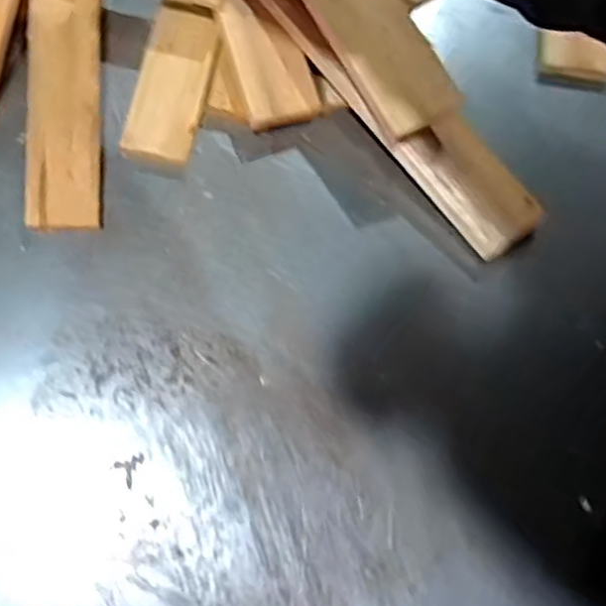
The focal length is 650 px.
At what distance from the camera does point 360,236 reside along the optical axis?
1.809ft

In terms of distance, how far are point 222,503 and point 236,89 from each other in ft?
1.09

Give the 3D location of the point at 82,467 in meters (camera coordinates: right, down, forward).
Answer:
(-0.167, 0.122, 0.472)

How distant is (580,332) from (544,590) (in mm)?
188

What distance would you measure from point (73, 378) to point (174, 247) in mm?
131

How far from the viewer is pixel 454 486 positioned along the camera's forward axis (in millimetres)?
514

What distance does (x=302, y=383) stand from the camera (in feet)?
1.68

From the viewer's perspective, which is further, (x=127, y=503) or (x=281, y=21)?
(x=281, y=21)

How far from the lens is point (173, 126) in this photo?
52.8 cm

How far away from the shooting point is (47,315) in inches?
19.29

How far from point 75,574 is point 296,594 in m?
0.15

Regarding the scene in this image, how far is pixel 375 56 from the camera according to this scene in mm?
506

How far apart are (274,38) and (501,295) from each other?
0.28 m

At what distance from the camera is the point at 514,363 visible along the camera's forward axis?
1.800 feet

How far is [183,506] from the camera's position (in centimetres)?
48.0

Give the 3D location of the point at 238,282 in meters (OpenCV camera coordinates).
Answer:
(-0.056, -0.018, 0.522)

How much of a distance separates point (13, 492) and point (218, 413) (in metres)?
0.16

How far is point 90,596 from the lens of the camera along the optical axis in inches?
17.90

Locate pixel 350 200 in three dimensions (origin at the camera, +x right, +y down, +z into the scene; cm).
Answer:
(3.4, -8.8, 55.7)
